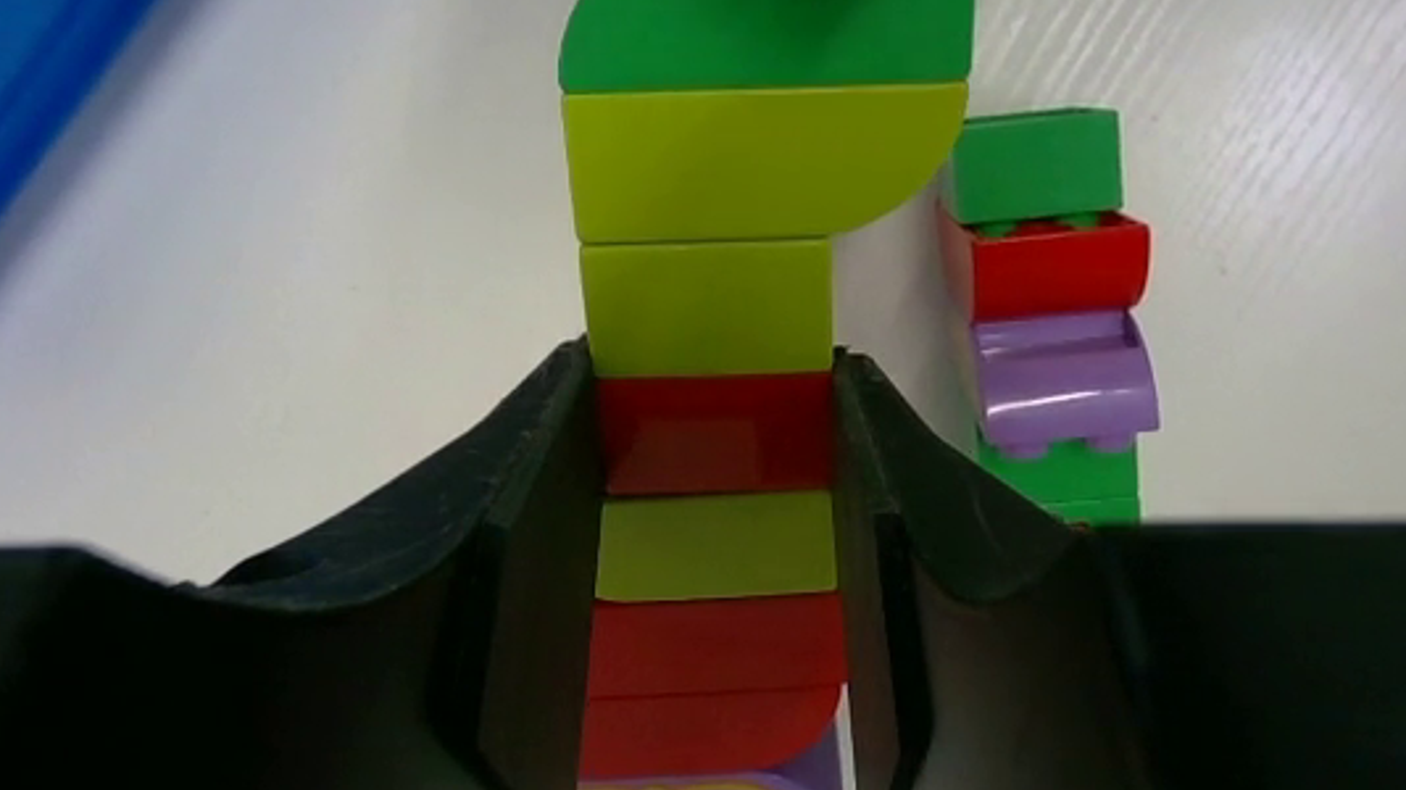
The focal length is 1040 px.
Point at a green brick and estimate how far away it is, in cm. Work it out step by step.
Position in the image: (1036, 164)
Endpoints: (1027, 115), (1037, 217)
Size in pixels = √((1037 − 1027)² + (217 − 115)²) = 102 px
Real size ≈ 1.9 cm
Distance from the camera = focal length × real size ÷ size in pixels = 1040 × 1.9 ÷ 102 = 19.4 cm
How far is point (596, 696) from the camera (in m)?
0.154
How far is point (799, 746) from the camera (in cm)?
15.9
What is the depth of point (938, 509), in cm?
8.7
